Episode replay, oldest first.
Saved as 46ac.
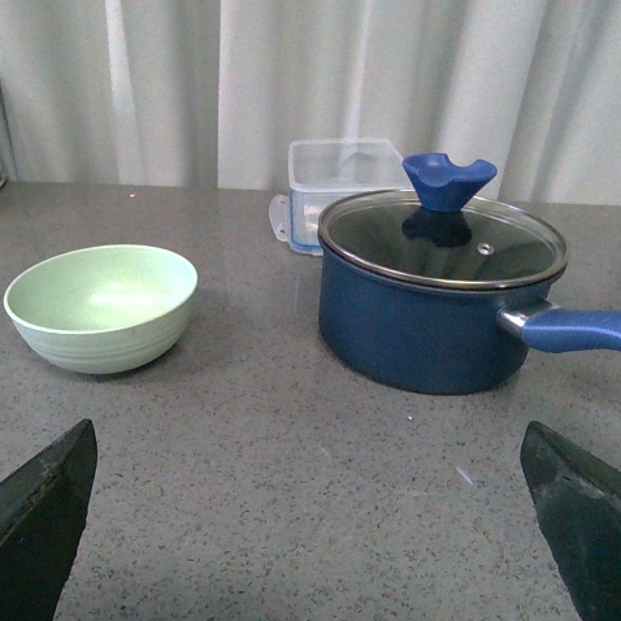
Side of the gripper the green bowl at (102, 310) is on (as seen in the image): left
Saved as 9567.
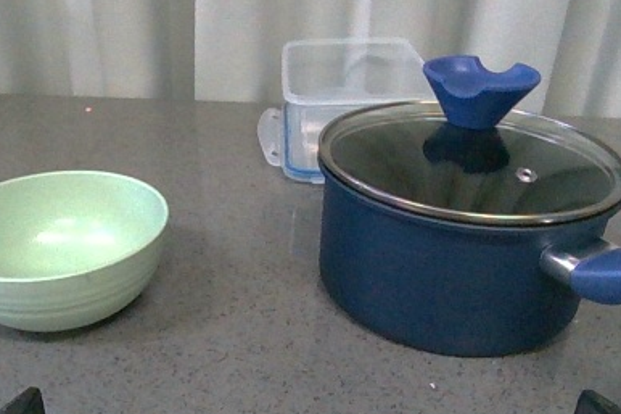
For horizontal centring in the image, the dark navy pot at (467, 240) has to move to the left.
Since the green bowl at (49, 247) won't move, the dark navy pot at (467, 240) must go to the left in the image to meet it.
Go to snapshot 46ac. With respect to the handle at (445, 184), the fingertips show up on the left side of the frame.
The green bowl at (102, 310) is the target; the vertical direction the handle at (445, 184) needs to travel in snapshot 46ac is down.
